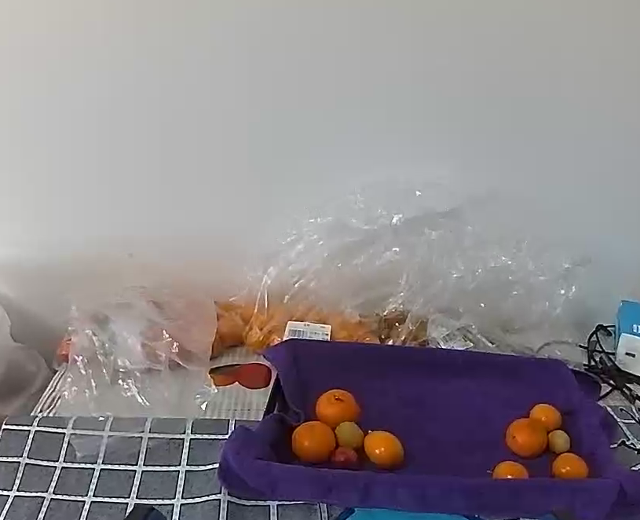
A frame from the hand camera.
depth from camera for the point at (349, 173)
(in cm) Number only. 62.2
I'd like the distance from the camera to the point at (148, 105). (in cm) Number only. 58.2
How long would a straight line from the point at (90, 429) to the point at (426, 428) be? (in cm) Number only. 33.9
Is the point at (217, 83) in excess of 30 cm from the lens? Yep
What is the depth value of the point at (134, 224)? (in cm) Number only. 63.2
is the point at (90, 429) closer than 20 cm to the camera Nope
